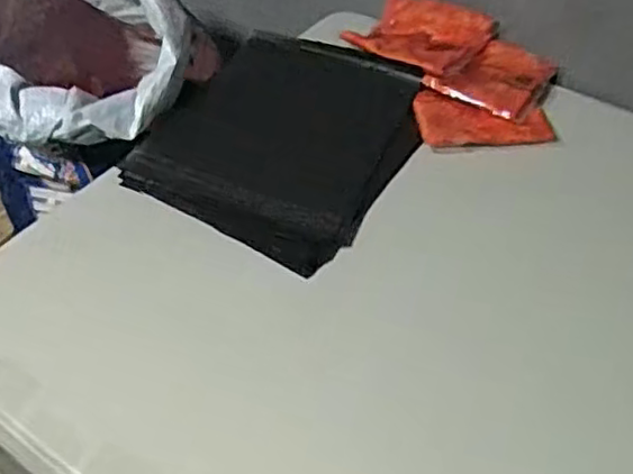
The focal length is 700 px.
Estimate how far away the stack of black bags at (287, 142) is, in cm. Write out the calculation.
Opposite edges: (183, 94), (380, 196)
True size: about 20.8 cm
Size in the image = sqrt((380 - 183)^2 + (196 - 94)^2) = 222 px
Distance = focal length * true size / size in the image = 700 * 20.8 / 222 = 65.6 cm
